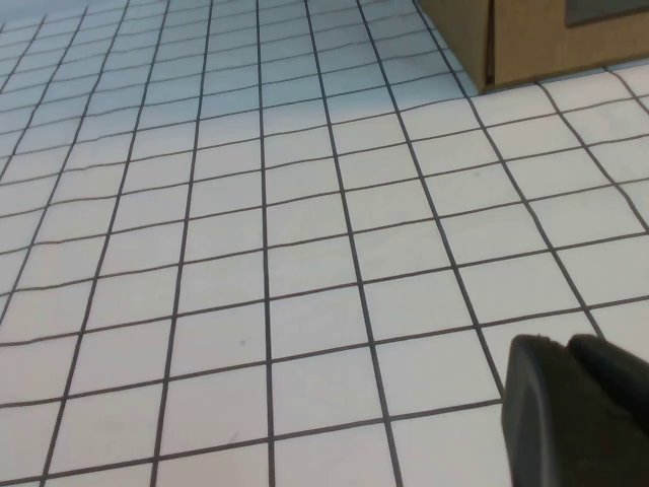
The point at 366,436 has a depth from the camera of 236 mm.
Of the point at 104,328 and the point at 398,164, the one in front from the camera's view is the point at 104,328.
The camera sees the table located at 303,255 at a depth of 318 mm.
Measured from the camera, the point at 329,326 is 280 mm away.
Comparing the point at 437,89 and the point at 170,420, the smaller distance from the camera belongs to the point at 170,420.
